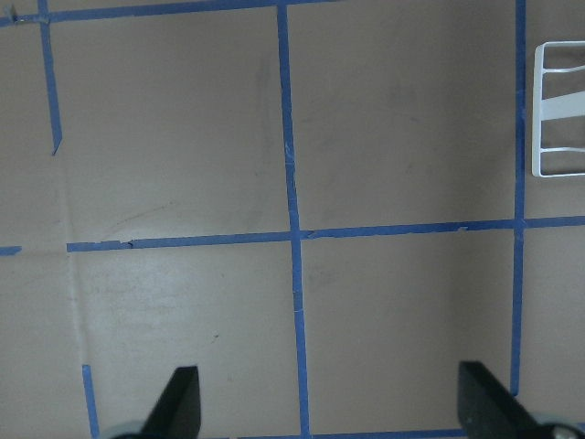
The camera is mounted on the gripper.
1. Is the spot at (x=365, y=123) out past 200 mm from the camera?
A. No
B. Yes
B
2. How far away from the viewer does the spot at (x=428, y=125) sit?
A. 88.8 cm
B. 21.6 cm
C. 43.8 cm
C
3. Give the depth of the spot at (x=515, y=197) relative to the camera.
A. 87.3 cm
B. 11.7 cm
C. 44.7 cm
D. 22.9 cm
C
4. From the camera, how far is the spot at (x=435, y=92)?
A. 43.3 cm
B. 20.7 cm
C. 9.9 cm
A
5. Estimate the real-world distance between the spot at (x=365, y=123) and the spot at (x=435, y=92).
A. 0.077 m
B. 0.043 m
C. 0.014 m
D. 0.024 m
A
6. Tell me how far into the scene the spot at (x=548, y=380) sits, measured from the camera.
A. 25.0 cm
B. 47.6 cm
B
